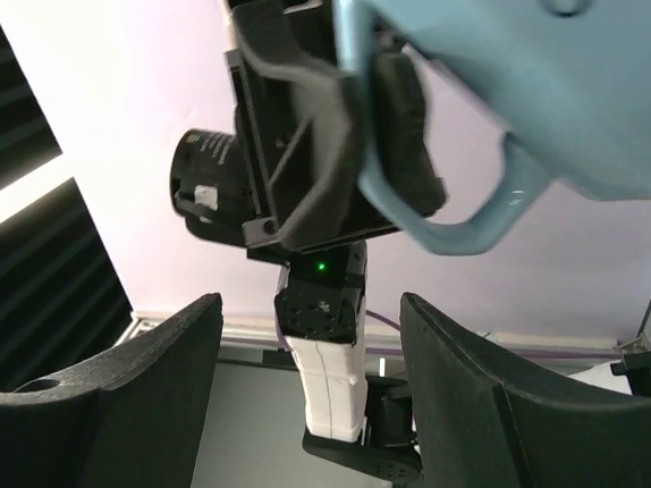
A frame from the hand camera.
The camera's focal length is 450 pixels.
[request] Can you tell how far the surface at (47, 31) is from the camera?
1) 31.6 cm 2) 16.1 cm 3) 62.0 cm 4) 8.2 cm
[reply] 3)
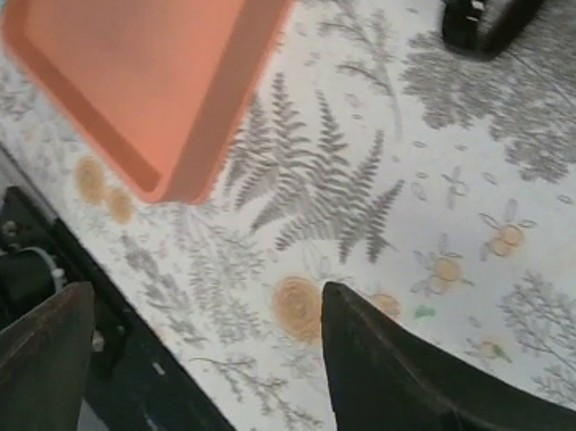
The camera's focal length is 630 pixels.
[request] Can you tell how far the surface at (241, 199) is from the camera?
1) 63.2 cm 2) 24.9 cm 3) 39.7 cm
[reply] 3)
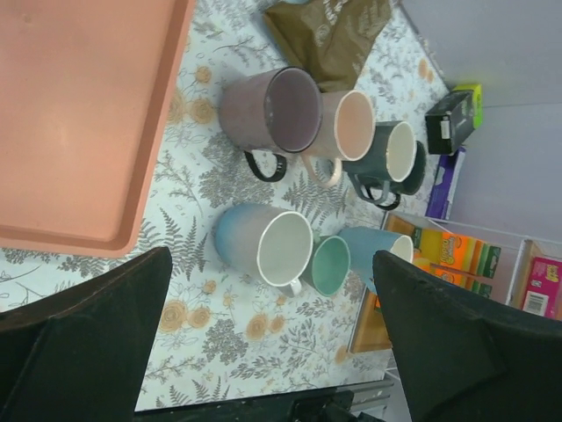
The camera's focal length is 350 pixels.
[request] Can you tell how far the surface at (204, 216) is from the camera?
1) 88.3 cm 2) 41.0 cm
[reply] 2)
